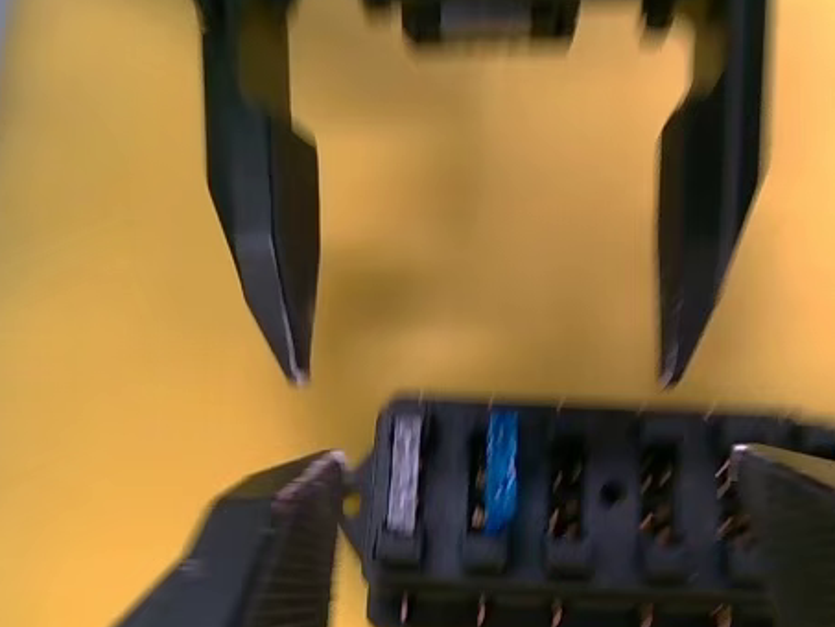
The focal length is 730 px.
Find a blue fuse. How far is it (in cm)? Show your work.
Location: (504, 421)
Edges: (501, 412), (501, 532)
Size in the image = 532 - 412 = 120 px
Physical size ≈ 2.2 cm
Distance = focal length · physical size / size in the image = 730 · 2.2 / 120 = 13.4 cm
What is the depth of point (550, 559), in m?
0.124
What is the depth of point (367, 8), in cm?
13.3
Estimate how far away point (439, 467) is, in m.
0.133
